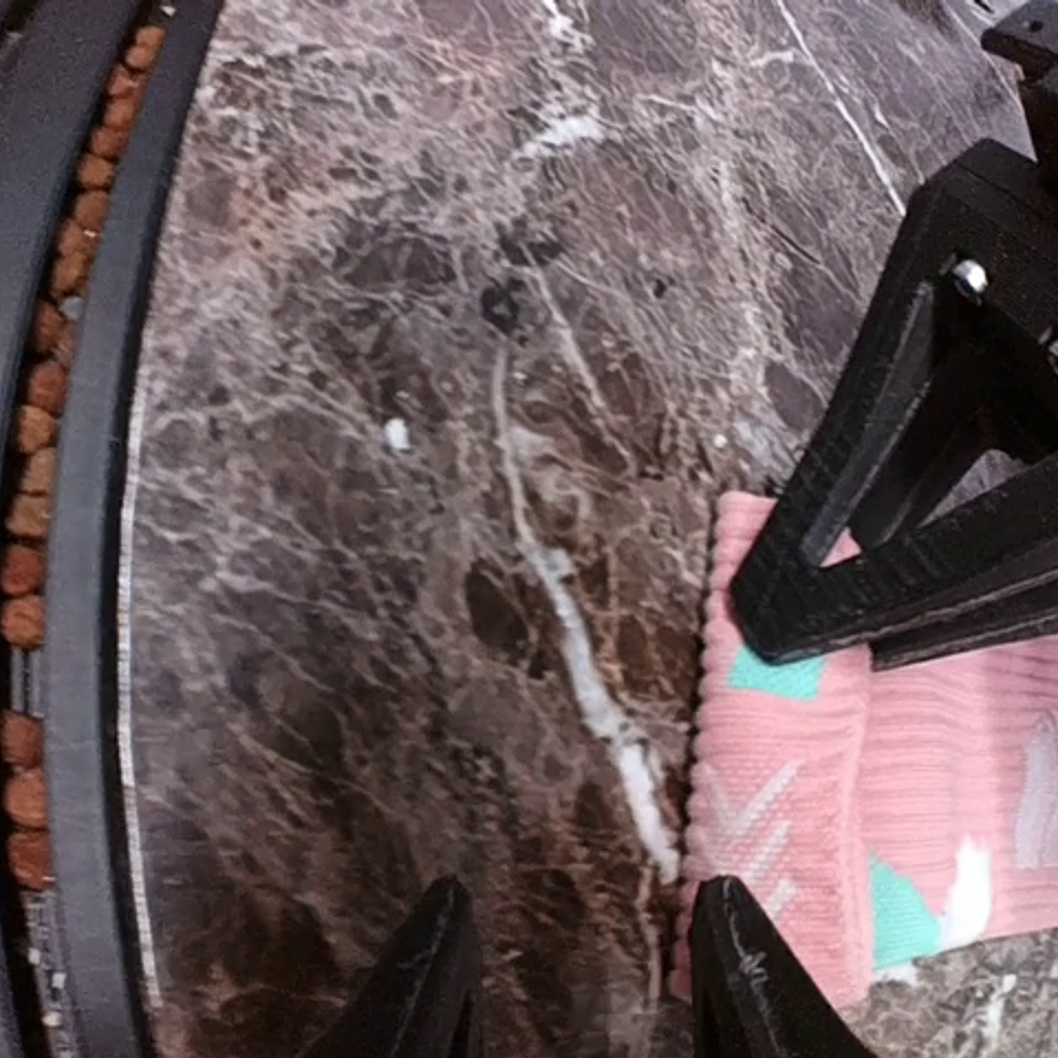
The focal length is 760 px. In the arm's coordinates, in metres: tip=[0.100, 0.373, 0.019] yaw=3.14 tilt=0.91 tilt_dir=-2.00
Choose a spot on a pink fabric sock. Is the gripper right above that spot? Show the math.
Pink fabric sock: pixel (924, 810)
Spot straight below the gripper: (548, 903)
Error right in the picture: about 0.068 m
Error up in the picture: about 0.011 m
Picture right, in the arm's axes = (cos(yaw), sin(yaw)) = (cos(3.14), sin(3.14)) = (-1.000, 0.002)
Picture up, in the arm's axes = (-sin(yaw), cos(yaw)) = (-0.002, -1.000)
Move = error right * picture right + error up * picture up = 0.068 * (-1.000, 0.002) + 0.011 * (-0.002, -1.000) = (-0.068, -0.011) m
Target = tip + move = (0.100, 0.373) + (-0.068, -0.011) = (0.032, 0.362) m
Length of the move = sqrt((-0.068)^2 + (-0.011)^2) = 0.069 m
Lined up (within 0.02 m)? 0.069 >= 0.02, so no
